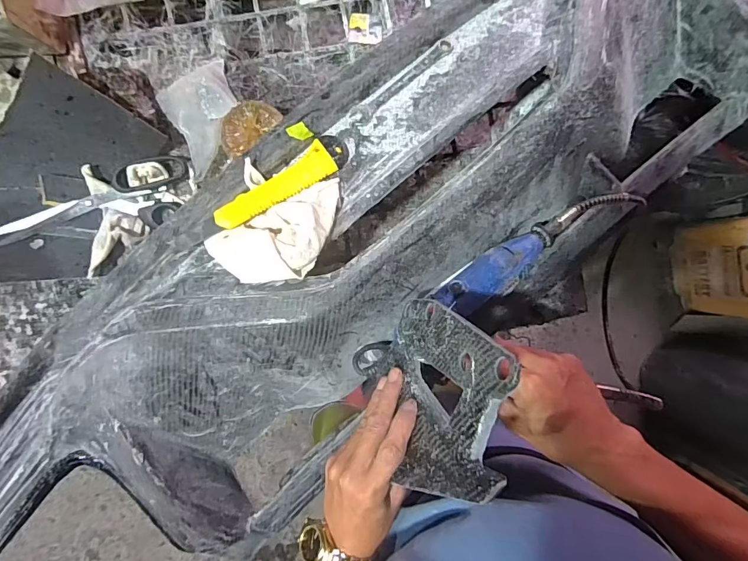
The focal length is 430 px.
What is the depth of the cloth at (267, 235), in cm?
41.8
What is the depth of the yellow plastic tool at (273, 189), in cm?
43.2
